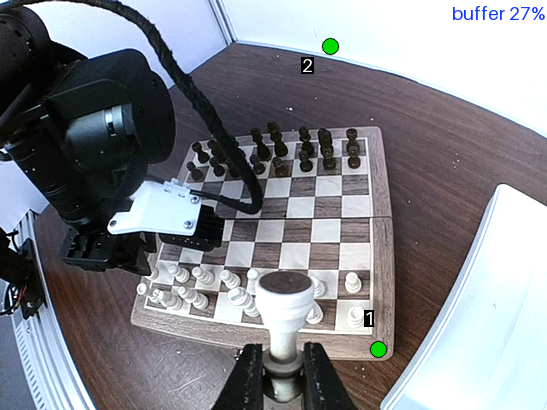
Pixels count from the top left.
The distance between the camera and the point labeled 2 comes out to 55.3 centimetres.
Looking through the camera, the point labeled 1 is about 22.2 centimetres away.
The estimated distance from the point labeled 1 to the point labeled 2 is 57.0 centimetres.
